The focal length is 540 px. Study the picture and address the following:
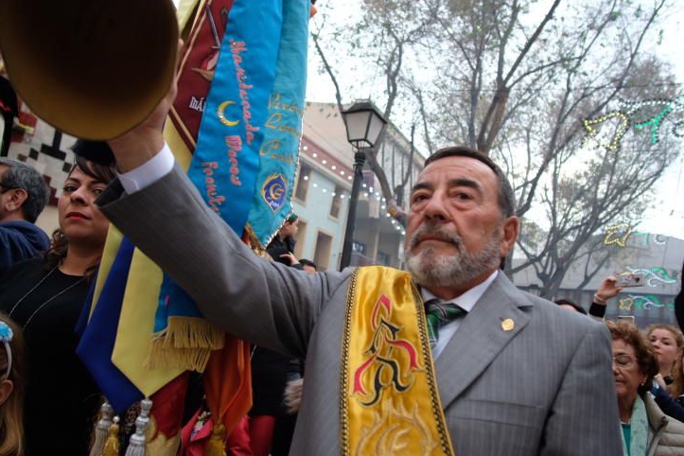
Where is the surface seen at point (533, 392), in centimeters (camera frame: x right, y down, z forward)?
(53, 46, 151)

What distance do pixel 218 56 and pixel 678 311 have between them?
4.51 ft

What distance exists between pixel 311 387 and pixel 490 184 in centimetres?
100

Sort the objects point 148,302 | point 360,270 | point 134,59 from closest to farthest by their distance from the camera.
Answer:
point 134,59 < point 148,302 < point 360,270

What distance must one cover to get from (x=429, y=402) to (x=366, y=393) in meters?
0.18

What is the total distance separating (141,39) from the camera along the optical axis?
47.3 inches

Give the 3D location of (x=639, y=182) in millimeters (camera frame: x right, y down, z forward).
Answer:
(8796, -1362, 16143)

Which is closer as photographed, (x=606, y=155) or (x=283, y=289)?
(x=283, y=289)

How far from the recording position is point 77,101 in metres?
1.21

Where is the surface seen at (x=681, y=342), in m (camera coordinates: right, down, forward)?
(2.60, 0.87, 4.19)

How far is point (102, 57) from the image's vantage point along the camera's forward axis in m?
1.23

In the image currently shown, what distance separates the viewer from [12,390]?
6.26 feet

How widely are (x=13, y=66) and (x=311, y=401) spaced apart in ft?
3.79

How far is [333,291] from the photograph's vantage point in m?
1.84

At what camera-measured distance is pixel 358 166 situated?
24.4 feet

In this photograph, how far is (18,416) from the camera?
74.2 inches

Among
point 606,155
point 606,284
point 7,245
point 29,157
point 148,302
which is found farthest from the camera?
point 606,155

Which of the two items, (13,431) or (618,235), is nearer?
(13,431)

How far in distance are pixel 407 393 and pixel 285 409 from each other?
74.3 inches

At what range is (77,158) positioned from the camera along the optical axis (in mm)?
2200

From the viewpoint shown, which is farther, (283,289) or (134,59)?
(283,289)

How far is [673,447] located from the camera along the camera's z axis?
268cm

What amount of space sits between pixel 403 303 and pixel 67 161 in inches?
242
